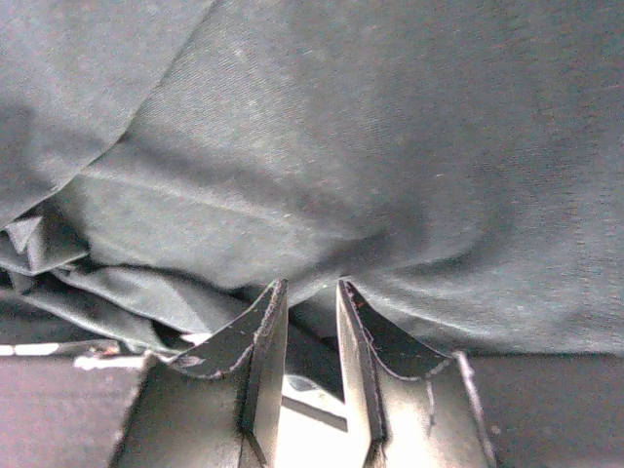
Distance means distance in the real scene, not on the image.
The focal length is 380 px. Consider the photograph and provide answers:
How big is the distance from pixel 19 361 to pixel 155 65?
4.65 inches

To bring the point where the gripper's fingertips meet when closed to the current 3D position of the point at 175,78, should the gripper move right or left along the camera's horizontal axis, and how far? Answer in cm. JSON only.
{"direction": "left", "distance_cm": 4.5}

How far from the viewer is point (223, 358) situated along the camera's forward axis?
0.248 feet

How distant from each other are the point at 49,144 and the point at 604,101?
21.1 centimetres

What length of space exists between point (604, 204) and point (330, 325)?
138 mm

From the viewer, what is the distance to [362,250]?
14.8 centimetres

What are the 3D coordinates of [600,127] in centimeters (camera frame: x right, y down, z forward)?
(6.3, -2.5, 8.4)

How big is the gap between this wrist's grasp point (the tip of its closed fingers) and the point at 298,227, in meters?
0.025

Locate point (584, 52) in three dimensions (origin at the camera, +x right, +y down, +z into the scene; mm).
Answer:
(54, -37, 76)

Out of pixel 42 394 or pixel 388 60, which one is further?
pixel 388 60

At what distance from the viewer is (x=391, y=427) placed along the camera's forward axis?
2.28 inches

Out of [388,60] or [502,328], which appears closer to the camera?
[388,60]

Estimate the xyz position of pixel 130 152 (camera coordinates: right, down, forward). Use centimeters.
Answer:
(-8.2, -3.8, 16.8)

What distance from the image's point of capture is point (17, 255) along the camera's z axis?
21.6cm

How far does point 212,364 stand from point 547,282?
0.107 metres

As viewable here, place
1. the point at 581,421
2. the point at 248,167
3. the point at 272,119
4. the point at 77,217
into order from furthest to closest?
the point at 77,217
the point at 248,167
the point at 272,119
the point at 581,421

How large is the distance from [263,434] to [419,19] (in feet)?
0.319

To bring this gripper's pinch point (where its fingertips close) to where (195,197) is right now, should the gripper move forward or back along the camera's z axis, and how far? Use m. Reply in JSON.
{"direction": "forward", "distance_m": 0.022}

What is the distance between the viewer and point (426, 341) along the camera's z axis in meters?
0.174

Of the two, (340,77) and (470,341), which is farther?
(470,341)

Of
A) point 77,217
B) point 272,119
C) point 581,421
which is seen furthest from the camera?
point 77,217

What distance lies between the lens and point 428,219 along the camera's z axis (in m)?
0.123

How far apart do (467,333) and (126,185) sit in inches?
6.88

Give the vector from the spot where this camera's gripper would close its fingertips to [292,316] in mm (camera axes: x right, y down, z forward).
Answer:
(-11, 24, 61)

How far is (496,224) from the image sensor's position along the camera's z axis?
11.4 cm

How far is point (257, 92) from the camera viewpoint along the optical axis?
0.383ft

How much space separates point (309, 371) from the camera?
186mm
